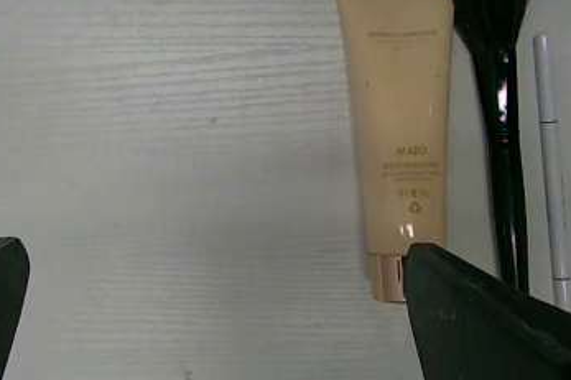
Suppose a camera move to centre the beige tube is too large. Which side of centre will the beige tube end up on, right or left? left
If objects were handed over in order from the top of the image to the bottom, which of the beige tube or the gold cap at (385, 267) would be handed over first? the beige tube
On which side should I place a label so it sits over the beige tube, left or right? right
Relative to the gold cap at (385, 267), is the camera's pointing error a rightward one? no
